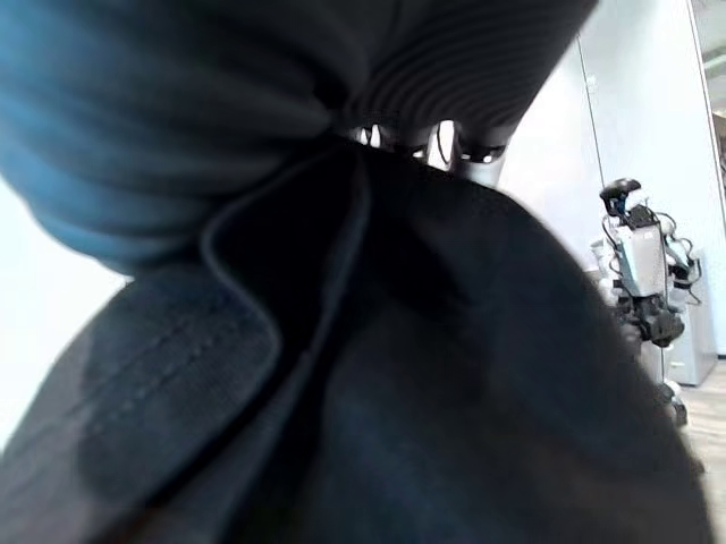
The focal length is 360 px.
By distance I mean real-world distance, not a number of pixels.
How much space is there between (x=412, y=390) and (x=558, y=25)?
8.1 centimetres

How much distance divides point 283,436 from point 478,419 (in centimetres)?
4.0

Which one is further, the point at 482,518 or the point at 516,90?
the point at 516,90

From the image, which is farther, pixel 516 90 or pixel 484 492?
pixel 516 90

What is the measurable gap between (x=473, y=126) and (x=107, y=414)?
11.6 cm

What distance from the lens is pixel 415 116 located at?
9.4cm

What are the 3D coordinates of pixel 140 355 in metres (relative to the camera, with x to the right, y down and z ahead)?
(-0.045, 0.014, 0.075)

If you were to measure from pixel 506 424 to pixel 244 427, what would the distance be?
0.053m

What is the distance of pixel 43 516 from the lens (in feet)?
0.214

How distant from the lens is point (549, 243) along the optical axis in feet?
0.291

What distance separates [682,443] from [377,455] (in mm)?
70

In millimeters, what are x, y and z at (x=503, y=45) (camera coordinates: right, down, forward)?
(34, -55, 78)

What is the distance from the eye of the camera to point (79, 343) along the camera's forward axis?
7.6 cm

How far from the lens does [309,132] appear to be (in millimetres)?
80

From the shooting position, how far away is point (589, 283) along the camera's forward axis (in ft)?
0.289

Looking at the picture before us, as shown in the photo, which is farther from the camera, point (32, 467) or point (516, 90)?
point (516, 90)

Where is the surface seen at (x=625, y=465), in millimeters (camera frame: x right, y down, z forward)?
(57, 36, 73)

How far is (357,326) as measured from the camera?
0.075 meters

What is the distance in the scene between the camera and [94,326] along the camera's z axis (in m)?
0.077

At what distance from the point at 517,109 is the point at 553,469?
92 mm

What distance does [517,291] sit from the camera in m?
0.083
